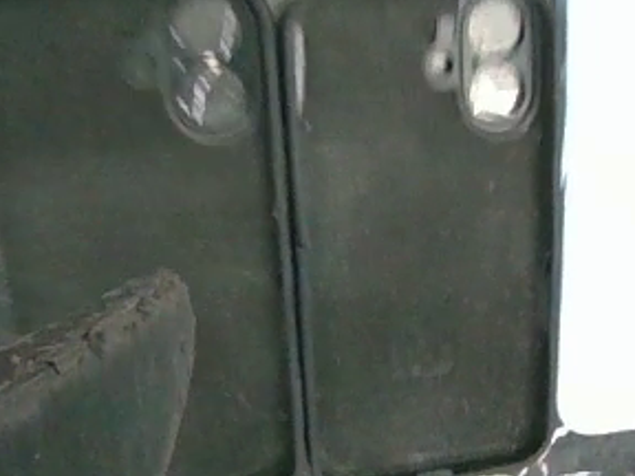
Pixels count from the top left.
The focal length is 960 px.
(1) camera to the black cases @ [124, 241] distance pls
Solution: About 26.5 centimeters
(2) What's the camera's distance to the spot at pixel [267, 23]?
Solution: About 25.1 centimeters
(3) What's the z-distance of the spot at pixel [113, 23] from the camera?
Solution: About 24.6 centimeters
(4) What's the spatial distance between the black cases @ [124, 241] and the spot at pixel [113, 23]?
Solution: About 5.7 centimeters
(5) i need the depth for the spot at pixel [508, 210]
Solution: About 27.5 centimeters
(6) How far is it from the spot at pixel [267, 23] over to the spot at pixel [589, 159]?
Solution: About 10.0 centimeters
